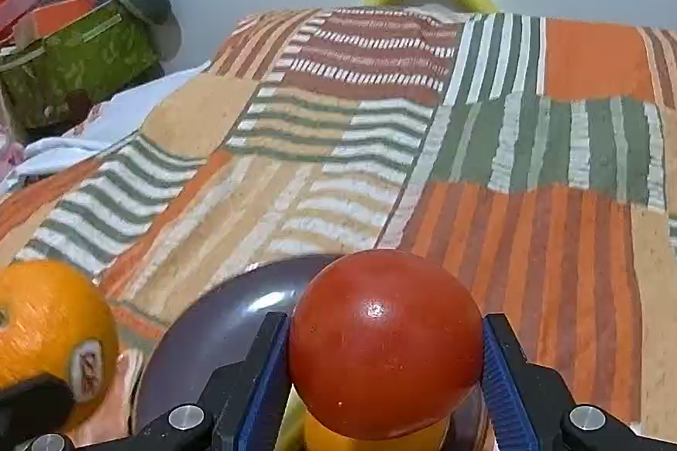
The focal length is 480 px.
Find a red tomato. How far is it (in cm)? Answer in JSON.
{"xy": [386, 342], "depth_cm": 9.6}
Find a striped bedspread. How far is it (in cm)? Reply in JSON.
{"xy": [551, 194], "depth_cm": 34.0}
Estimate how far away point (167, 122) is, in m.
0.480
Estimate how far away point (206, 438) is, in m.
0.072
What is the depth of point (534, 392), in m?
0.084
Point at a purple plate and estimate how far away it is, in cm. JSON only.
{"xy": [211, 341], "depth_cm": 27.6}
